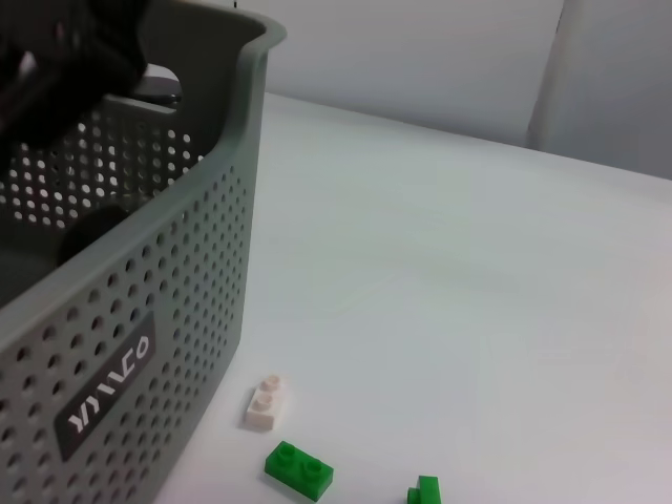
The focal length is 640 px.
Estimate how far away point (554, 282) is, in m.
0.510
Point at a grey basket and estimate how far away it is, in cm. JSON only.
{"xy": [120, 338], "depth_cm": 21.9}
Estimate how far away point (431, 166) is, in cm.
68.6
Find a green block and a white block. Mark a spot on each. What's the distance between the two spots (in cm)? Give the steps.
Green block: pixel (290, 466), depth ≈ 31.7 cm
White block: pixel (265, 410), depth ≈ 34.6 cm
Gap in the image plane ≈ 2.6 cm
Depth gap = 34.6 − 31.7 = 2.9 cm
Total distance = √(gap in the image plane² + depth gap²) = √(2.6² + 2.9²) = 3.9 cm
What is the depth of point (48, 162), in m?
0.404
